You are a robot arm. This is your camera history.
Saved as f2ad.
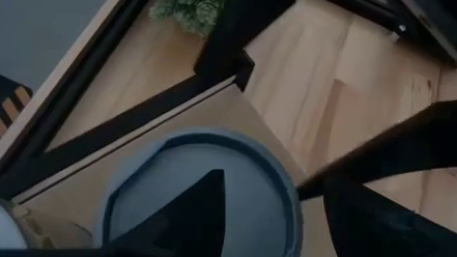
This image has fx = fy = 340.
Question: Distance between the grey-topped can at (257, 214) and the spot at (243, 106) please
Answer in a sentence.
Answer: I'd say 11.4cm.

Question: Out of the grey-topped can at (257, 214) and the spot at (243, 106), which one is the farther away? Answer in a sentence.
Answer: It's the spot at (243, 106).

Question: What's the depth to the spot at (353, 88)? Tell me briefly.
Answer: 41.0cm.

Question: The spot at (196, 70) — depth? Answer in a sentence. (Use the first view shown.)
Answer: It's about 14.7cm away.

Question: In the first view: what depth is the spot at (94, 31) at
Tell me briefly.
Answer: Approximately 37.0cm.

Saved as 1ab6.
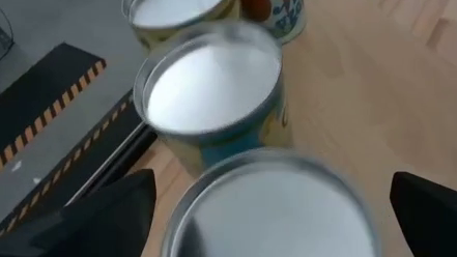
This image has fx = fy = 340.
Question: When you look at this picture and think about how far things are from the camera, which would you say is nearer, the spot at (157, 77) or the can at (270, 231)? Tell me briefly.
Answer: The can at (270, 231).

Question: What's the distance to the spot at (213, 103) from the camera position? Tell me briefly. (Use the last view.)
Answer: 14.0cm from the camera.

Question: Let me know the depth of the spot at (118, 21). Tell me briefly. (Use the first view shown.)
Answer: Looks like 38.0cm.

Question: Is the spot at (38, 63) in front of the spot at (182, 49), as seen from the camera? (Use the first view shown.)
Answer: No

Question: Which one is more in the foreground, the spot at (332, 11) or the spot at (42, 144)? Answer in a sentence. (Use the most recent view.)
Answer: It looks like the spot at (332, 11) is nearer.

